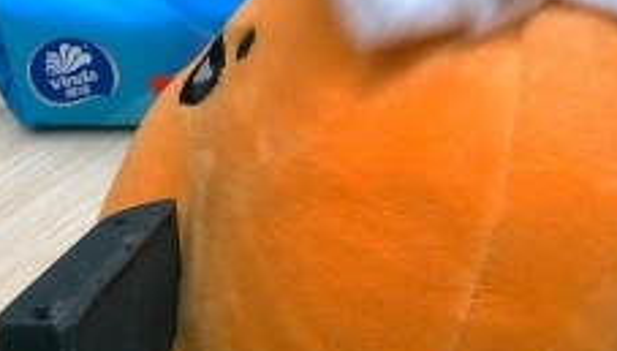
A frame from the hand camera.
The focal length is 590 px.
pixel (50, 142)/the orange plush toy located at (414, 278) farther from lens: pixel (50, 142)
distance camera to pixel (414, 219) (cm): 6.6
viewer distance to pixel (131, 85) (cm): 25.1
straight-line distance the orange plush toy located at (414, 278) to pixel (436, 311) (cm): 0.4
